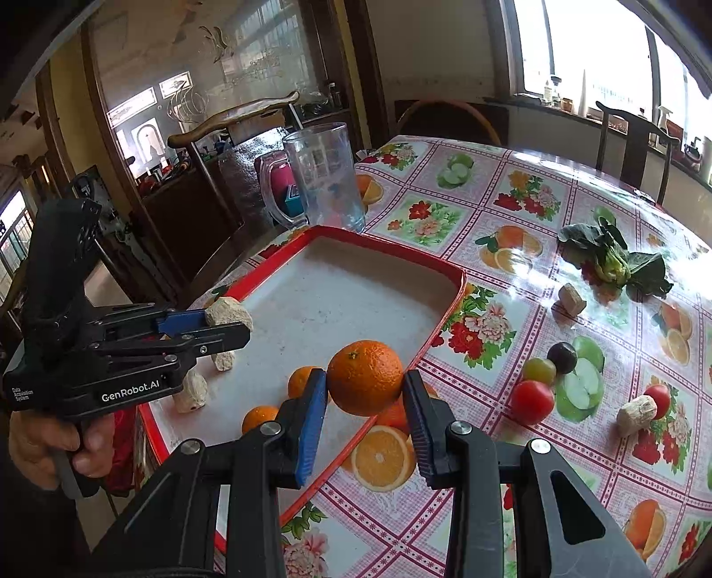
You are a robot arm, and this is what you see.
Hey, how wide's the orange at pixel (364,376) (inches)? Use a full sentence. To grasp the orange at pixel (364,376), the gripper must open about 1.3 inches.
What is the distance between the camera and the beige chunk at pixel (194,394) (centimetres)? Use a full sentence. The beige chunk at pixel (194,394) has a depth from the camera of 19.7 centimetres.
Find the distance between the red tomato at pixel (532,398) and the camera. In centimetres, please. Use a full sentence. Seen from the camera, the red tomato at pixel (532,398) lies at a depth of 15.0 centimetres.
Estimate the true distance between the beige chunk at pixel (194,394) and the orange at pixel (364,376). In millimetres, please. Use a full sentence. Between the beige chunk at pixel (194,394) and the orange at pixel (364,376), the distance is 178 millimetres.
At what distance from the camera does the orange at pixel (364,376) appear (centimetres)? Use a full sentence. From where the picture was taken, the orange at pixel (364,376) is about 11.0 centimetres away.
